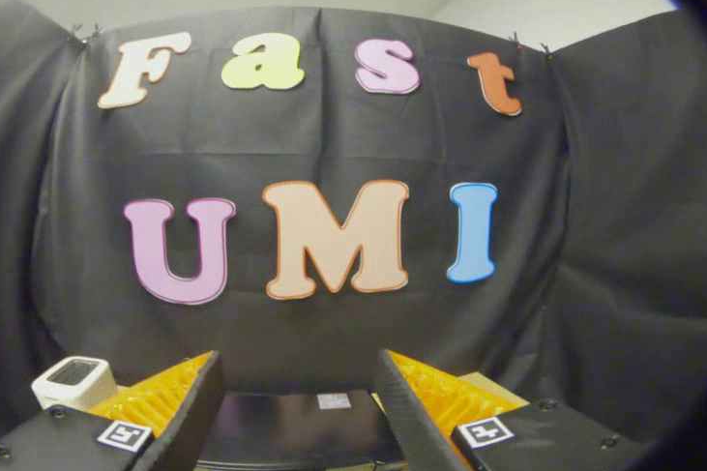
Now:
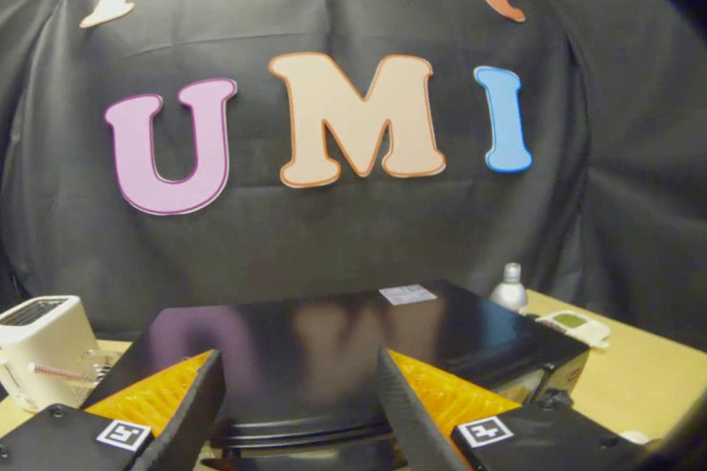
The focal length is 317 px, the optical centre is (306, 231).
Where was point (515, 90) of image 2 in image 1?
[489, 203]
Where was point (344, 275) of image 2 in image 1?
[312, 361]
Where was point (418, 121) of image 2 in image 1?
[387, 245]
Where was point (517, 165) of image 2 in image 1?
[478, 275]
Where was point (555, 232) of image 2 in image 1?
[512, 325]
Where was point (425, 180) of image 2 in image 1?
[388, 293]
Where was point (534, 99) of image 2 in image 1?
[510, 205]
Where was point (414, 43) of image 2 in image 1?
[397, 161]
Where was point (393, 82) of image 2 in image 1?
[369, 210]
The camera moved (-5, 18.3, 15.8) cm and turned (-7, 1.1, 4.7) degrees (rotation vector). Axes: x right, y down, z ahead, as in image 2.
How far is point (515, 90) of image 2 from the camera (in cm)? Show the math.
Same point in image 1: (489, 203)
Lens distortion: too large to triangulate
Estimated depth ~ 60.4 cm
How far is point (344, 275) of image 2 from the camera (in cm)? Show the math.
Same point in image 1: (312, 361)
Lens distortion: too large to triangulate
Estimated depth ~ 62.2 cm
